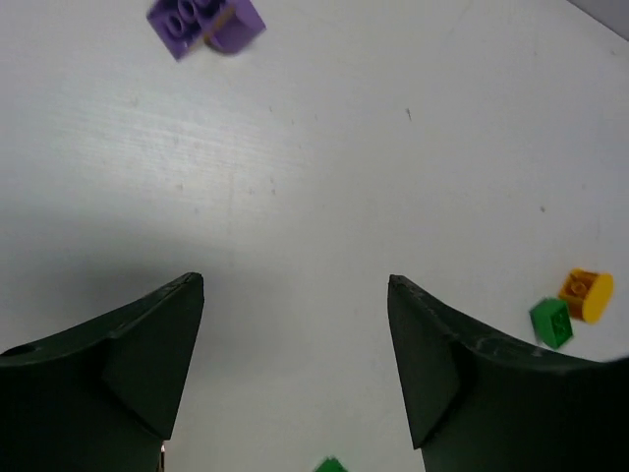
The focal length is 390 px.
If the robot picked up the purple lego at (228, 24), which way would it have to carry it in the image to reach the green lego at (551, 314), down or up? down
To bring the green lego at (551, 314) to the purple lego at (228, 24), is the motion to the right or to the left in the image? left
Would carrying the purple lego at (228, 24) to the green lego at (551, 314) move it farther from the camera or closer to the camera? farther
